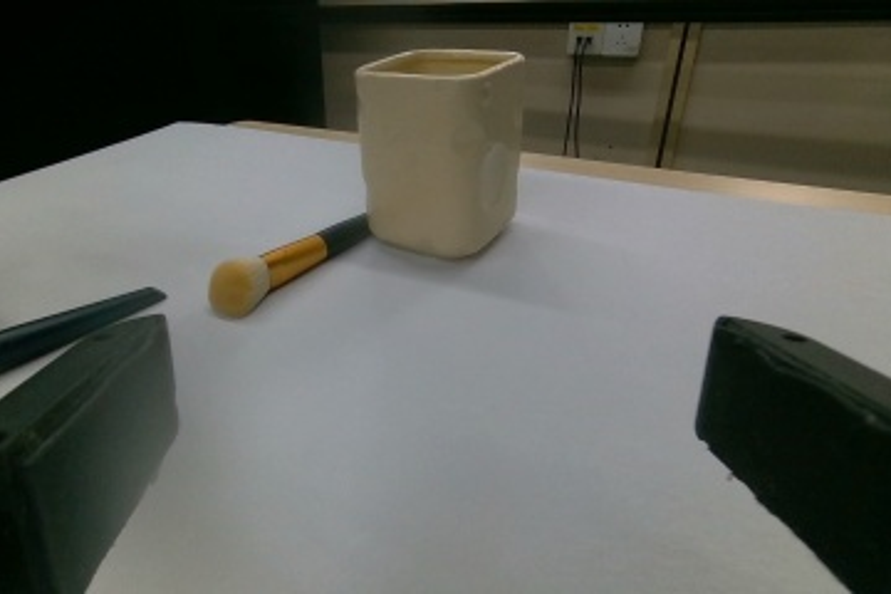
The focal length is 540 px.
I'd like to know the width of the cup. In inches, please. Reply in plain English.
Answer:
That'd be about 3.7in.
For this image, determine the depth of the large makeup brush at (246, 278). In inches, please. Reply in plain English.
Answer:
It's about 11.4in away.
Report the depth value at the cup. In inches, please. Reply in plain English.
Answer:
Approximately 10.8in.
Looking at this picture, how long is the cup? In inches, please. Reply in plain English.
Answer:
Maybe 5.3in.
